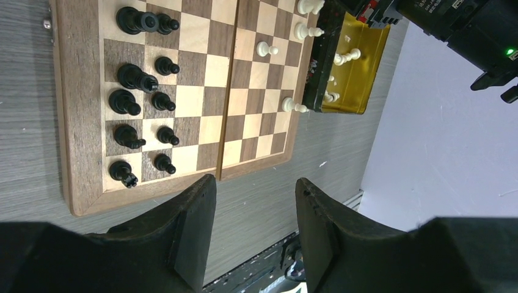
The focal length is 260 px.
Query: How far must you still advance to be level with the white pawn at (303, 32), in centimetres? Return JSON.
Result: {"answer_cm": 23.7}
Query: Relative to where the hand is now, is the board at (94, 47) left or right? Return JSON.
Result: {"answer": "left"}
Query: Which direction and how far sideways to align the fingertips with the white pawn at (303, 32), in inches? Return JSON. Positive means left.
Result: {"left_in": -2.3}
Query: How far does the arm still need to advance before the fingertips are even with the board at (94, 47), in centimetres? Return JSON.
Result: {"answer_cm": 9.2}
